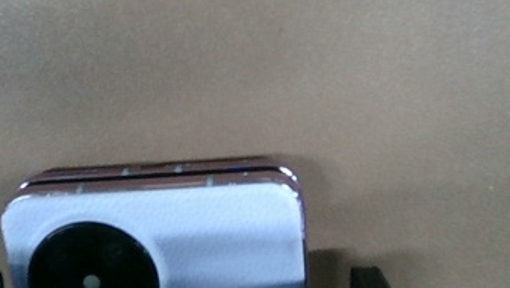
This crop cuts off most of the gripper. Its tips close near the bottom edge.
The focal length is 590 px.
In the tool frame, the phone at (161, 275) is offset from the fingertips by 0 cm to the left, 2 cm up and 3 cm back.
